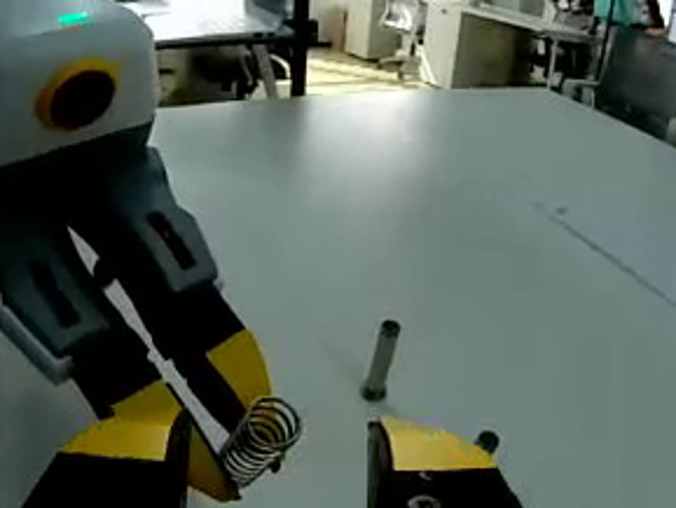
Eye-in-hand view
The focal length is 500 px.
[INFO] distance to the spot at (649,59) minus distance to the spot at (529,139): 45.6 inches
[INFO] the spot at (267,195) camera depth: 20.6 inches
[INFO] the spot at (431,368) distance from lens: 13.3 inches
